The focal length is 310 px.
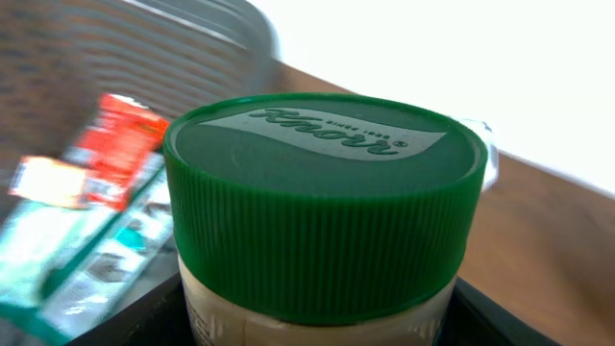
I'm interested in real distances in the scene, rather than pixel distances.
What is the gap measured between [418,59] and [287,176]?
58.9 cm

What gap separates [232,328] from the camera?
67 millimetres

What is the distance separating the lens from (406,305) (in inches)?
2.62

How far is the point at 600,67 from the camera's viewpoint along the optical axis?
49.4 cm

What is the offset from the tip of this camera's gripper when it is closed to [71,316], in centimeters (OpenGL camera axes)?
(-28.4, -13.8, -27.4)

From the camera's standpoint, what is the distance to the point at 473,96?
608mm

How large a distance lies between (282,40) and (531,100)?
0.493 meters

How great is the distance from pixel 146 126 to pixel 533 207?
0.765 metres

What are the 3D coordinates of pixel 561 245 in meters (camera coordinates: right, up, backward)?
(0.515, -0.148, -0.631)

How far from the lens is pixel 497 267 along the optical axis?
57.6 centimetres

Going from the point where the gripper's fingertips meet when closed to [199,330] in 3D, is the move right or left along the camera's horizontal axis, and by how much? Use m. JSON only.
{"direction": "left", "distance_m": 0.026}

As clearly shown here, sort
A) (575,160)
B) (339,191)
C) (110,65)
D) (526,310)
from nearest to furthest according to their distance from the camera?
(339,191)
(110,65)
(526,310)
(575,160)

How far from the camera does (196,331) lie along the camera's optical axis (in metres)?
0.078

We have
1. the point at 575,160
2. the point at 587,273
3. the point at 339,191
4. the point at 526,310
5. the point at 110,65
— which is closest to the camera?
the point at 339,191

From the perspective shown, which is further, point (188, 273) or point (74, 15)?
point (74, 15)

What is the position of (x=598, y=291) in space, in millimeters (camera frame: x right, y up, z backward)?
(560, -230, -601)

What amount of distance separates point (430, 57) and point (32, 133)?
61.8 centimetres

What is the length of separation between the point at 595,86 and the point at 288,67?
1.823 ft

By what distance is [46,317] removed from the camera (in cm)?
36.4

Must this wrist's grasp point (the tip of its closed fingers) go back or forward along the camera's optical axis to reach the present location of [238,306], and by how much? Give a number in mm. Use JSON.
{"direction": "back", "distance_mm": 31}

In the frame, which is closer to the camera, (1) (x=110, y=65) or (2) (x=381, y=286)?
(2) (x=381, y=286)

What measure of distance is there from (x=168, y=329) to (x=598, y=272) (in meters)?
0.836

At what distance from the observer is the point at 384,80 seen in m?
0.641

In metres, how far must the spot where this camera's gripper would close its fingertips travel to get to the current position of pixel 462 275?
0.556

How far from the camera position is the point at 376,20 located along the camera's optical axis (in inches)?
21.27

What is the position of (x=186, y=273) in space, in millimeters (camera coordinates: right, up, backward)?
(-29, -24, -74)

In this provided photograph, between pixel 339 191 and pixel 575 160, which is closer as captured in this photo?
pixel 339 191
